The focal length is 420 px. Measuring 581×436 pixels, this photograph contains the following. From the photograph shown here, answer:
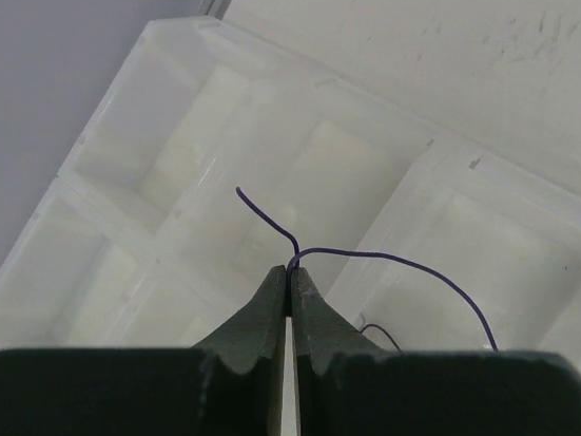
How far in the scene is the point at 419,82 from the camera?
0.322 meters

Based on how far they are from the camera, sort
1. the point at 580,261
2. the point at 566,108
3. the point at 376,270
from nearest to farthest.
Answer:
1. the point at 376,270
2. the point at 580,261
3. the point at 566,108

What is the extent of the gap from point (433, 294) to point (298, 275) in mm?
187

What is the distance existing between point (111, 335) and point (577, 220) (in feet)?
0.994

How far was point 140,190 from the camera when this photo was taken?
1.271 ft

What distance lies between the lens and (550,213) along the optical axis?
0.242 meters

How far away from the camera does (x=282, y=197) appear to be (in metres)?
0.337

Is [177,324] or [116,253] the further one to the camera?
[116,253]

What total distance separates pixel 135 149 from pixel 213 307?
17.4 cm

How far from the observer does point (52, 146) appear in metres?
0.382

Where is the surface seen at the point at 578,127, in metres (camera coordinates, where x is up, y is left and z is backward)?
(0.062, -0.197, -0.279)

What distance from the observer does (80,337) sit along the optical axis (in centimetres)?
38.3

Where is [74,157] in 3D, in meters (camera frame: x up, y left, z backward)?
(0.046, 0.166, -0.319)

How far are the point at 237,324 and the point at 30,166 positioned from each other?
1.199ft

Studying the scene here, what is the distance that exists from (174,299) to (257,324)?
0.199 metres

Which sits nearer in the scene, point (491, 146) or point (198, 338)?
point (491, 146)

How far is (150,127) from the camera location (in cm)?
35.8

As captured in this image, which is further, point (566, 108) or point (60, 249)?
point (60, 249)

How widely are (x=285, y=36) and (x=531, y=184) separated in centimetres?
23.9

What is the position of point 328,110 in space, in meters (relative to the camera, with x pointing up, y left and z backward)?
(0.081, -0.029, -0.315)

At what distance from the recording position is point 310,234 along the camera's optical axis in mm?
325

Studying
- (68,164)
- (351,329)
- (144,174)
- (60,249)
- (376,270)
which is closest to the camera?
(351,329)

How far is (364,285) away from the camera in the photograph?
0.758 ft
